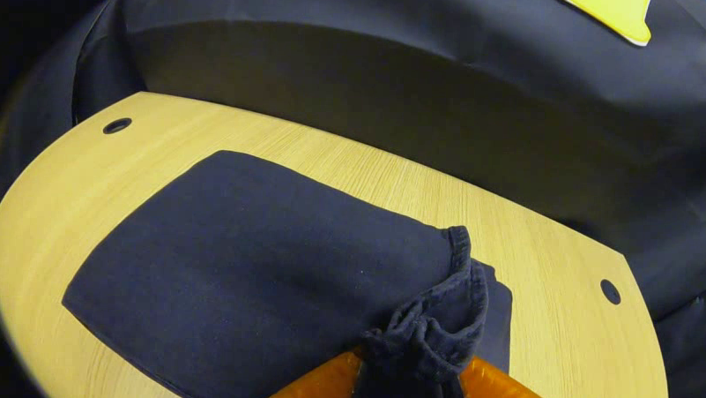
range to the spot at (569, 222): 14.5 inches
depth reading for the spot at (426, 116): 13.6 inches
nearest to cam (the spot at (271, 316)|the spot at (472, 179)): The spot at (271, 316)
